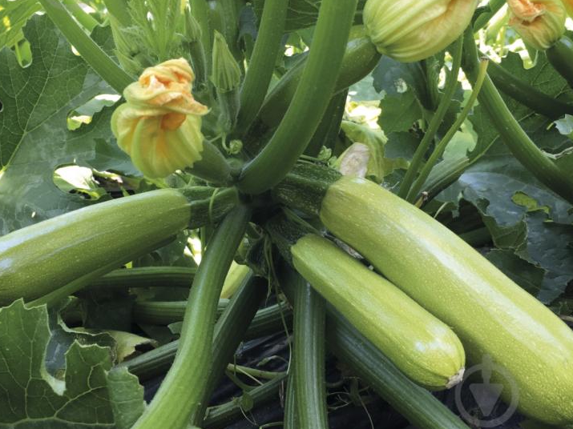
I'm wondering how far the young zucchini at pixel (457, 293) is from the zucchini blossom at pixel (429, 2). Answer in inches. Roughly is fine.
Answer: around 7in
